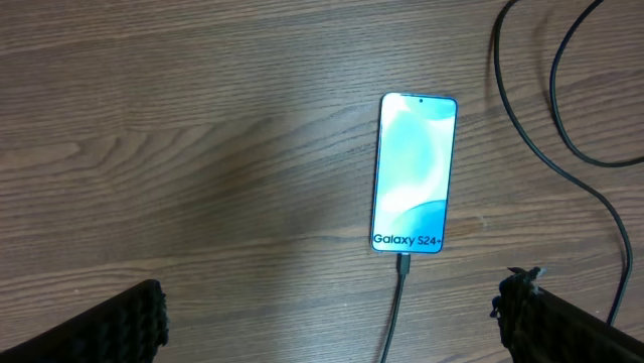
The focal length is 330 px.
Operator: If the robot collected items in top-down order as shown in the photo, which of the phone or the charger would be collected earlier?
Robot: The phone
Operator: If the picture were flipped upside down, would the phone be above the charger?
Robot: No
